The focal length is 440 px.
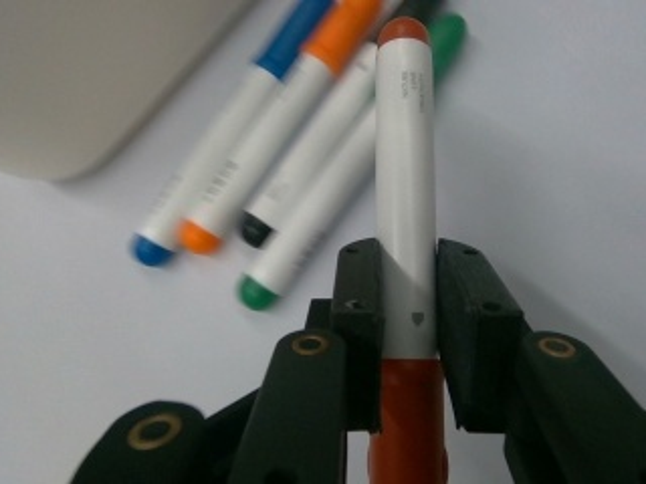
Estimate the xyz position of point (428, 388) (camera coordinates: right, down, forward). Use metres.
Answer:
(0.021, 0.029, 0.085)

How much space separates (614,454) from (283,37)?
0.595 ft

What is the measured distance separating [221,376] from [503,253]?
0.11 m

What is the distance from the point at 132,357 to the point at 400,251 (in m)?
0.13

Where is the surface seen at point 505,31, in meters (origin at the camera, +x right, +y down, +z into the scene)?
(0.075, -0.087, 0.173)

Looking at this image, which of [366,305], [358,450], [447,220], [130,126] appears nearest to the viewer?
[366,305]

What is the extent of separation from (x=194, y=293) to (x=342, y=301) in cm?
11.4

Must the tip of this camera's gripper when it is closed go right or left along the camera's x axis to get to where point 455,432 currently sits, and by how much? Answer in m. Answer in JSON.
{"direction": "right", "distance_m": 0.022}

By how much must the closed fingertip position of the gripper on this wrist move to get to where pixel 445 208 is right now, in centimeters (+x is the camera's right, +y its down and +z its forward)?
(2.6, -1.9, 4.8)

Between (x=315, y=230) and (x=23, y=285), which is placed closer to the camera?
(x=315, y=230)

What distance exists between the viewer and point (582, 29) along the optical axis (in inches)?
6.49

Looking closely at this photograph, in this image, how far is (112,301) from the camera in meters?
0.19

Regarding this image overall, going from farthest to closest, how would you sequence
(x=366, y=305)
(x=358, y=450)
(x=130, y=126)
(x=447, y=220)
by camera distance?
(x=130, y=126)
(x=447, y=220)
(x=358, y=450)
(x=366, y=305)

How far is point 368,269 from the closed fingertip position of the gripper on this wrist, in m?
0.03

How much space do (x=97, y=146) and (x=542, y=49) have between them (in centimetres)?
18.6

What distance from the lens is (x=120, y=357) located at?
17.8 centimetres

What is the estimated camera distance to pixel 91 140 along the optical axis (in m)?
0.19

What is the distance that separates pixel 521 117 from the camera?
0.530 feet

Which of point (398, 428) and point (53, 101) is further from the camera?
point (53, 101)

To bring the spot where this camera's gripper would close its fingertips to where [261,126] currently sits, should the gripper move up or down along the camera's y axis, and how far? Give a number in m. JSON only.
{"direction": "up", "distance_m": 0.052}

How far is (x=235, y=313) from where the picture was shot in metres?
0.17

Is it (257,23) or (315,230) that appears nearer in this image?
(315,230)

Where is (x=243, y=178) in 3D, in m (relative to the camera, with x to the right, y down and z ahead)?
(-0.030, -0.024, 0.170)

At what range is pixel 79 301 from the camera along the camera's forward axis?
19.0 cm

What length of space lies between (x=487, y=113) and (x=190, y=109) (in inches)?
5.05

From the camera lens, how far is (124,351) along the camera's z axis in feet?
0.58

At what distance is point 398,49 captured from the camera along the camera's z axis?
0.354 feet
